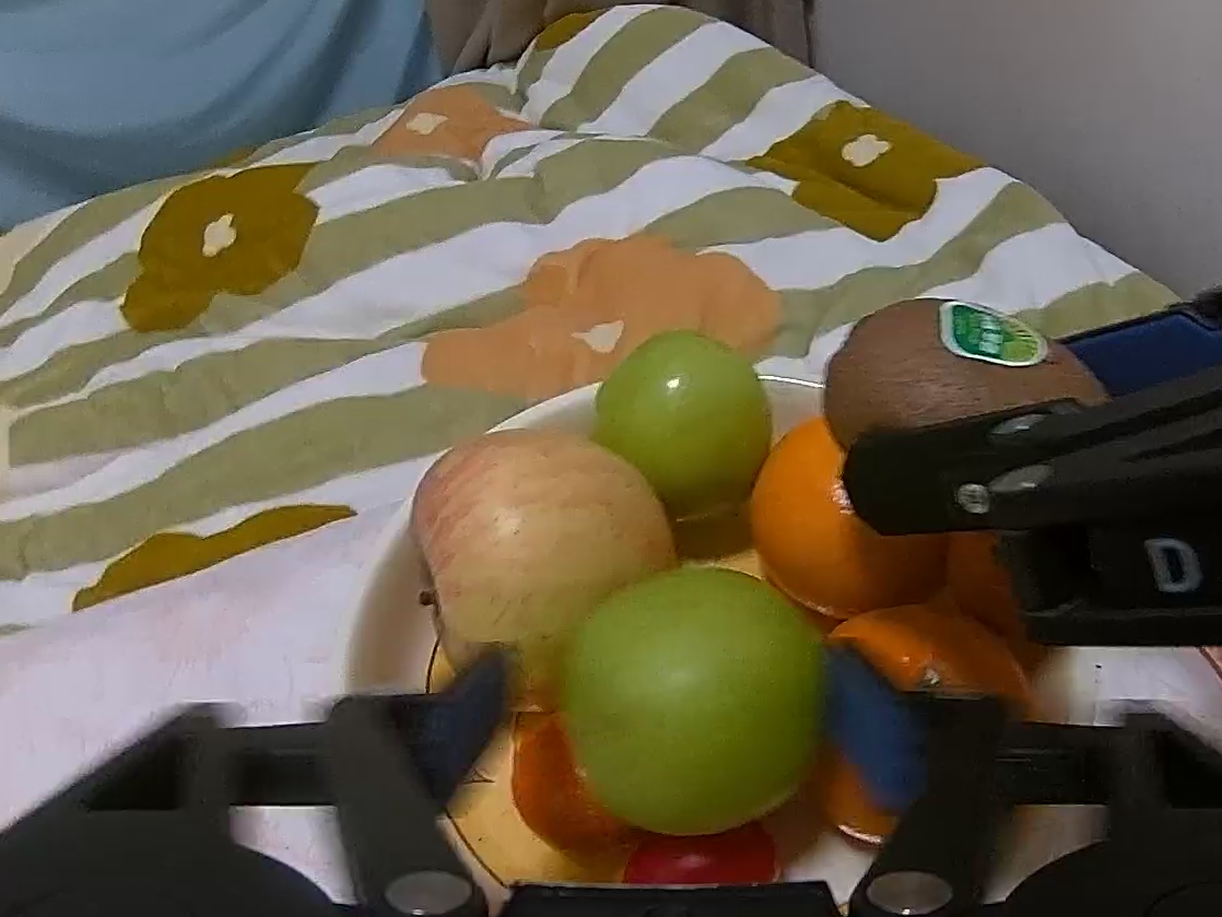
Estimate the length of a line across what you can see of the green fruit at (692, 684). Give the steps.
Real span ≈ 4.9 cm
Endpoints: (692, 567), (692, 833)
Span in pixels = 833 - 567 = 266 px
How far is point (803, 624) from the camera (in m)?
0.148
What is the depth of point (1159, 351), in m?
0.144
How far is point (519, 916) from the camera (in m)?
0.060
